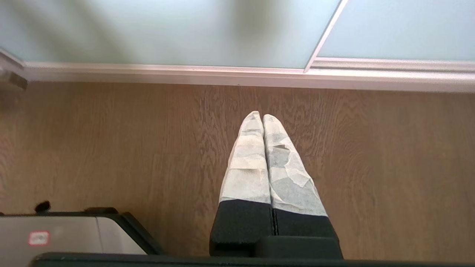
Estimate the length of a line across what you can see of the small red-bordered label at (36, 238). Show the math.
True size ≈ 3.5 cm
Endpoints: (28, 238), (48, 238)
Apparent size = 48 − 28 = 20 px
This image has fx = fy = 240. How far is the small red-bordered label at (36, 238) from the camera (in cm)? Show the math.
Depth = focal length × true size / apparent size = 240 × 3.5 / 20 = 42.0 cm
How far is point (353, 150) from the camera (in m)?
0.744
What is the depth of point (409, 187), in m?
0.728
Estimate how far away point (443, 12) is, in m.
0.508
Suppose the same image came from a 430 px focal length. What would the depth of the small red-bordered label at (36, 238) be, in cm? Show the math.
Depth = focal length × true size / apparent size = 430 × 3.5 / 20 = 75.2 cm
